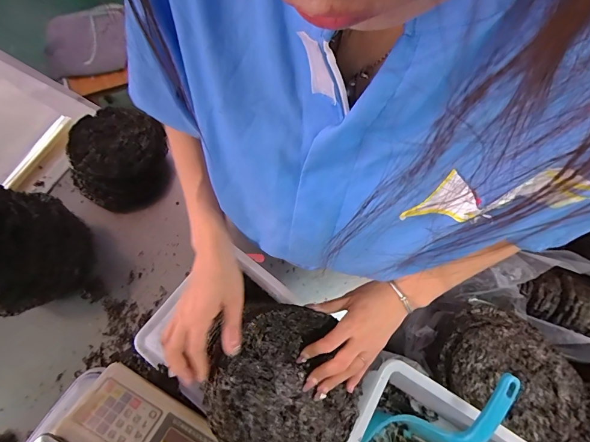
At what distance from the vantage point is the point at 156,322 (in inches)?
26.59

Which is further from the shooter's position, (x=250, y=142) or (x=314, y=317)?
(x=314, y=317)

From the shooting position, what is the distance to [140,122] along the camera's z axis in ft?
2.714

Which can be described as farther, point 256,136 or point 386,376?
point 386,376

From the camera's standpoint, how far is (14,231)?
546mm

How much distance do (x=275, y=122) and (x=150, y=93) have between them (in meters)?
0.202

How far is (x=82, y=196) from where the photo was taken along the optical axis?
0.825 meters

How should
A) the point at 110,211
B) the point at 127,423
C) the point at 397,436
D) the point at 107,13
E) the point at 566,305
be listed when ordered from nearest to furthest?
1. the point at 127,423
2. the point at 397,436
3. the point at 566,305
4. the point at 110,211
5. the point at 107,13

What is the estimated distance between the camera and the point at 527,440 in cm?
57.3

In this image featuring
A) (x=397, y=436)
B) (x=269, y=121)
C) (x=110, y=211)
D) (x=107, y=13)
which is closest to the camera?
(x=269, y=121)

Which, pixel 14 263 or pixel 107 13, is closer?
pixel 14 263

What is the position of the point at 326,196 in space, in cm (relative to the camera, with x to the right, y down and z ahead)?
(2.6, -2.1, 29.5)

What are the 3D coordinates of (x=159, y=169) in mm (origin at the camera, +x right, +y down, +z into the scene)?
(-341, -131, 837)

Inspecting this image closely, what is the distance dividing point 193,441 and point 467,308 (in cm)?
56.3

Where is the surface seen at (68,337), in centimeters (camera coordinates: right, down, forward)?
(-51.0, 26.2, 74.0)

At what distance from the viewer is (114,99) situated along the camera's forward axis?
1.584m

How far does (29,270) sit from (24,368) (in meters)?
0.294

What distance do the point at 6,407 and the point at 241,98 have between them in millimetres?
858

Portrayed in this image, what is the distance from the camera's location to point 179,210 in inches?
33.92

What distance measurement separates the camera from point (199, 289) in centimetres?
39.7

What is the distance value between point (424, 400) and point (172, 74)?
658mm

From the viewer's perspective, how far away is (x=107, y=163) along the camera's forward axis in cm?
76.3

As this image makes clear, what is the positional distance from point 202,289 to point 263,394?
5.97 inches
